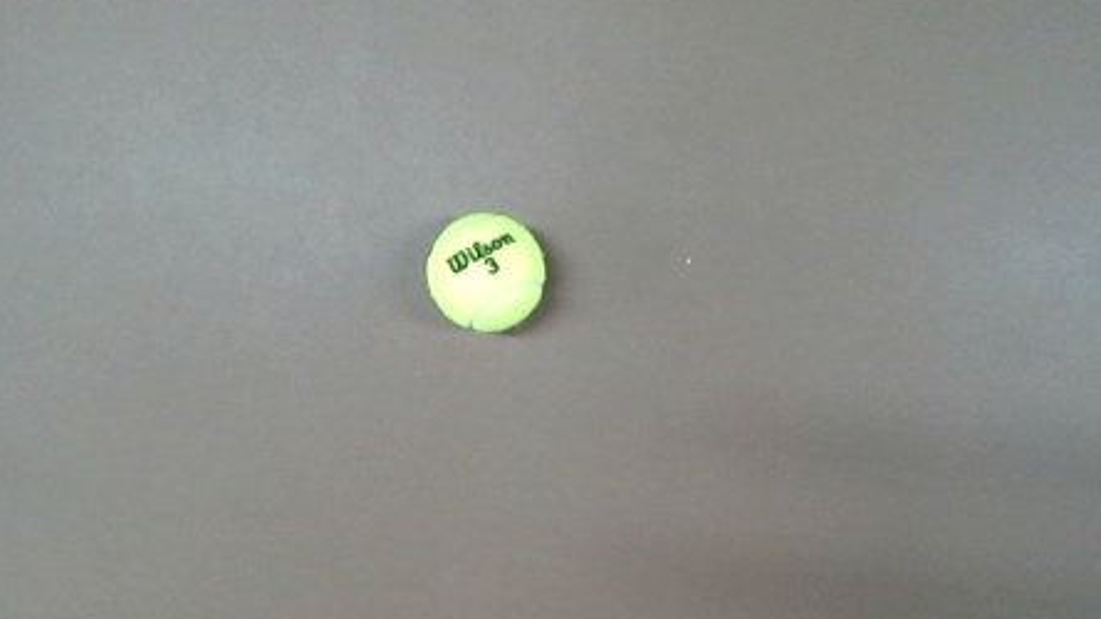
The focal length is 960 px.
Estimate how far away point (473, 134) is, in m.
0.59
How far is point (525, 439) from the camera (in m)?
0.62
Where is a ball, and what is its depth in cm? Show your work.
Location: (488, 273)
Endpoints: (426, 273), (548, 273)
Apparent size = 548 - 426 = 122 px
Physical size ≈ 6.9 cm
Depth = focal length · physical size / apparent size = 960 · 6.9 / 122 = 54.3 cm
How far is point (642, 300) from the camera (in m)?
0.60
